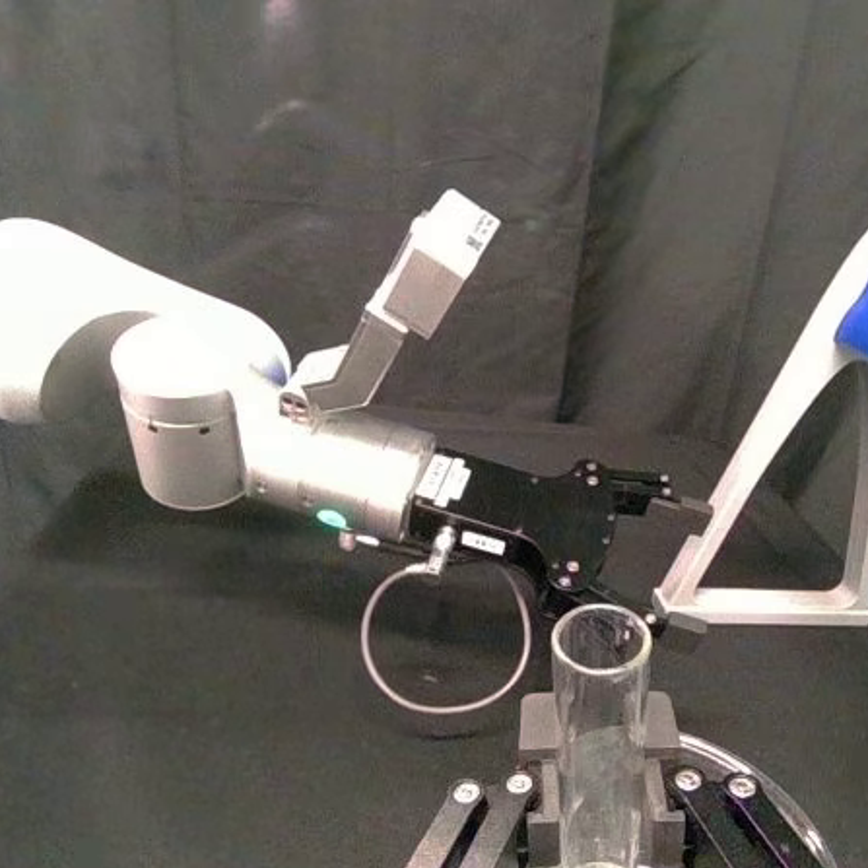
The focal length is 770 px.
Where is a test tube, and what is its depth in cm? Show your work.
Position in the image: (602, 641)
Endpoints: (560, 737), (643, 737)
Span in pixels = 643 − 560 = 83 px
Physical span ≈ 1.8 cm
Distance from the camera = focal length × physical span / span in pixels = 770 × 1.8 / 83 = 16.7 cm
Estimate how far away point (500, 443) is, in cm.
76.6
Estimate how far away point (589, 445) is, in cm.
80.0
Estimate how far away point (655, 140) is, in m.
0.735
